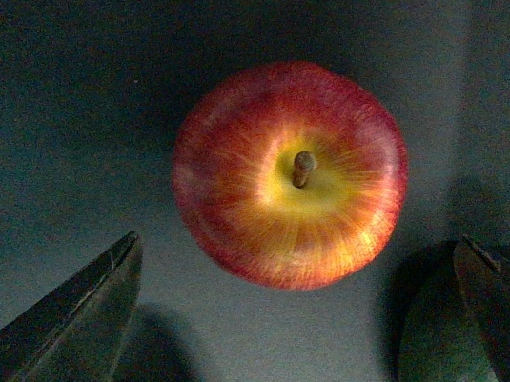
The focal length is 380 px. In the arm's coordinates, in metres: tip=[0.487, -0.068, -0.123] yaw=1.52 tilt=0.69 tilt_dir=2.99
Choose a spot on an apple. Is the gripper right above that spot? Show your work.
Apple: at (291, 174)
Spot straight below the gripper: (292, 246)
Gap right in the image ≈ -0.001 m
Gap up in the image ≈ 0.020 m
Image right, in the arm's axes = (cos(yaw), sin(yaw)) = (cos(1.52), sin(1.52)) = (0.051, 0.999)
Image up, in the arm's axes = (-sin(yaw), cos(yaw)) = (-0.999, 0.051)
Move = gap right * image right + gap up * image up = -0.001 * (0.051, 0.999) + 0.020 * (-0.999, 0.051) = (-0.020, 0.000) m
Target = tip + move = (0.487, -0.068) + (-0.020, 0.000) = (0.467, -0.068) m
Distance to move = sqrt((-0.020)^2 + 0.000^2) = 0.02000 m
Lined up (within 0.02 m)? 0.02000 >= 0.02, so no
